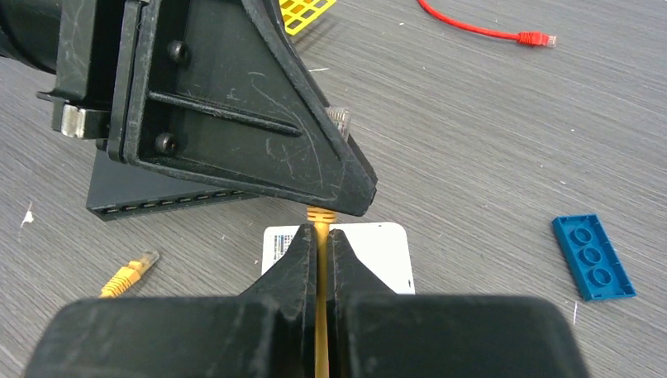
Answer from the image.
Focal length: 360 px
<question>Let me know the depth of the surface at <238, 45>. Use centimeters.</question>
<answer>Approx. 12.0 cm</answer>
<question>Let me know the depth of the surface at <397, 35>. Use centimeters.</question>
<answer>Approx. 40.6 cm</answer>
<question>Let me know the depth of the surface at <642, 103>. Use centimeters.</question>
<answer>Approx. 35.4 cm</answer>
<question>Let me know the depth of the surface at <230, 165>. Use centimeters.</question>
<answer>Approx. 12.9 cm</answer>
<question>Let me know the depth of the surface at <136, 280>. Use centimeters.</question>
<answer>Approx. 26.3 cm</answer>
